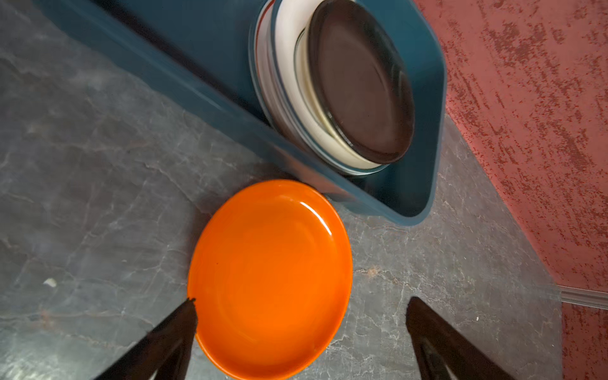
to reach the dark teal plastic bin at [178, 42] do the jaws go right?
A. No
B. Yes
A
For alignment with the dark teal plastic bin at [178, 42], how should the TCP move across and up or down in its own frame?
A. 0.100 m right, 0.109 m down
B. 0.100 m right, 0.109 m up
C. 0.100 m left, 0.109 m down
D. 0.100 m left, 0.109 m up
D
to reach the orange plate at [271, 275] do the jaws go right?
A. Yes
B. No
B
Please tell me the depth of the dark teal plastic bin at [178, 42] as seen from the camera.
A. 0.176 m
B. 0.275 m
A
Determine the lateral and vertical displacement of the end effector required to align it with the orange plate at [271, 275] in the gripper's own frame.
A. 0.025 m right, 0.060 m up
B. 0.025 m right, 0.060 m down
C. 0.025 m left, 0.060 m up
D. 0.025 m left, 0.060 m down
D
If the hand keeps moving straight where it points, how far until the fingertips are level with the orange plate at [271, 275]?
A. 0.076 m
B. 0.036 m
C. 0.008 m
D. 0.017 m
A
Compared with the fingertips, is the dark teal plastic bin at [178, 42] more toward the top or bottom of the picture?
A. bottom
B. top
B
